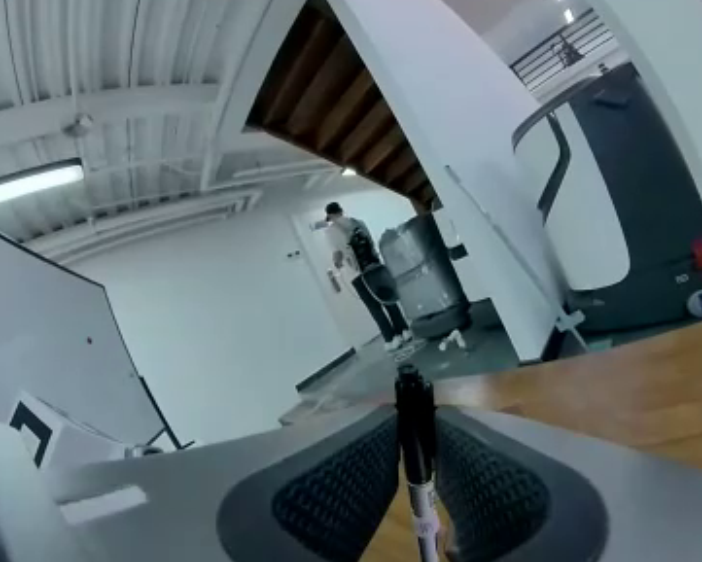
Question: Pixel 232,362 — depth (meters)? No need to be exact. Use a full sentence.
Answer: Seen from the camera, pixel 232,362 lies at a depth of 3.1 m.

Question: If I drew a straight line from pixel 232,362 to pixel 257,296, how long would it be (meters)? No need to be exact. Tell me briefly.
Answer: Straight-line distance, pixel 232,362 to pixel 257,296: 0.8 m.

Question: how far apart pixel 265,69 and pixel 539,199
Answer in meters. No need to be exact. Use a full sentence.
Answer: The estimated distance from pixel 539,199 to pixel 265,69 is 1.9 m.

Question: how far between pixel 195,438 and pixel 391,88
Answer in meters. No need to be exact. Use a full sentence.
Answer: The real-world distance between pixel 195,438 and pixel 391,88 is approximately 3.3 m.

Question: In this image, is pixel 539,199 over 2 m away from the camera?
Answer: no

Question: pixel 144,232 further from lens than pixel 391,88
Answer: yes

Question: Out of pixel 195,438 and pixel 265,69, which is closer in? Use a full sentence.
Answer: Of pixel 195,438 and pixel 265,69, nearest the camera position is pixel 265,69.

